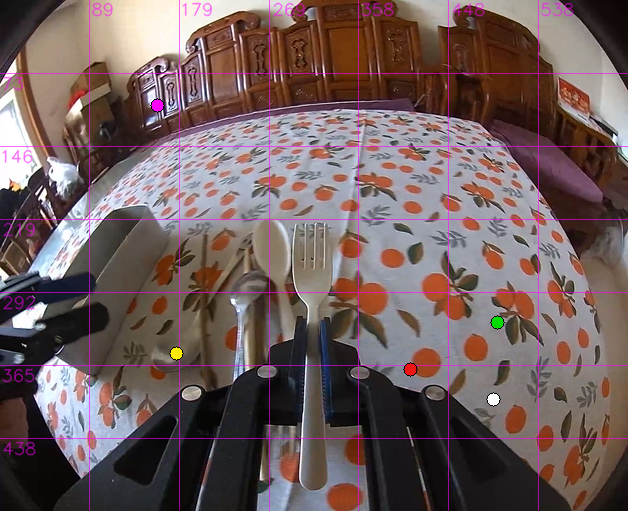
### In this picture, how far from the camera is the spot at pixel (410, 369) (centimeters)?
I'd estimate 13.9 cm.

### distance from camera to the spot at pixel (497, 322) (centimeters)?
The camera is 14.3 cm from the spot at pixel (497, 322).

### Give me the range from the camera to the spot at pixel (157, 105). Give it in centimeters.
About 117.1 cm from the camera.

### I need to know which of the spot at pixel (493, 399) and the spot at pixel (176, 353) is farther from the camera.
The spot at pixel (176, 353) is more distant.

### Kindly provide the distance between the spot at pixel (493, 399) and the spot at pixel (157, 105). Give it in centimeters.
Roughly 204.0 cm.

